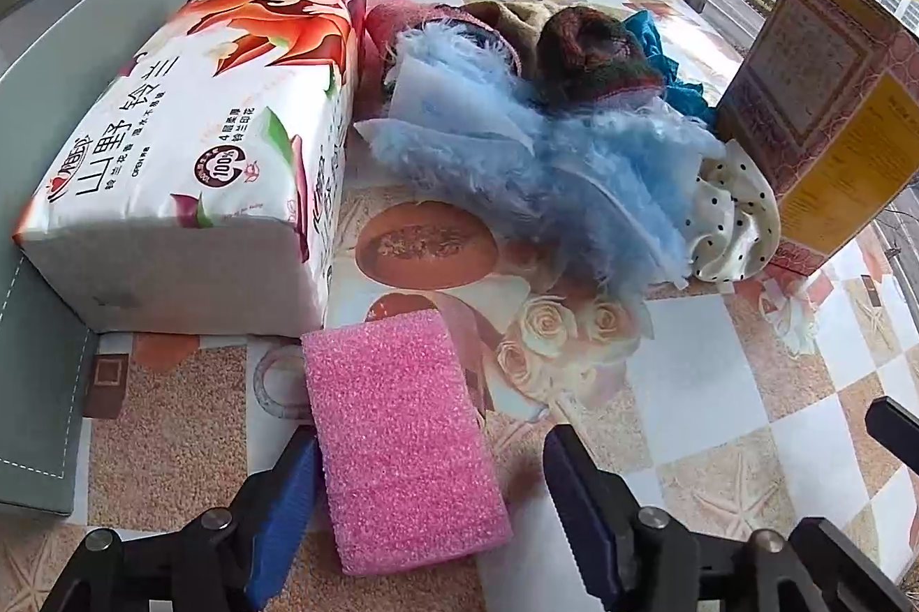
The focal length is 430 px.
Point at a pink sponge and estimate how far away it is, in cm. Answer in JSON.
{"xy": [403, 442], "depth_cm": 10.5}
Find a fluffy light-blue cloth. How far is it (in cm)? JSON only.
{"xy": [549, 156], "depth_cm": 13.4}
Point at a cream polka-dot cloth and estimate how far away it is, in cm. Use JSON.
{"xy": [738, 219], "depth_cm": 13.8}
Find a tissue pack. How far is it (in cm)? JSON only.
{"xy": [186, 163], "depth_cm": 8.5}
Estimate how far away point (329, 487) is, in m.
0.10
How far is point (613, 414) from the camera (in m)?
0.14
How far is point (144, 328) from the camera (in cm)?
12.7
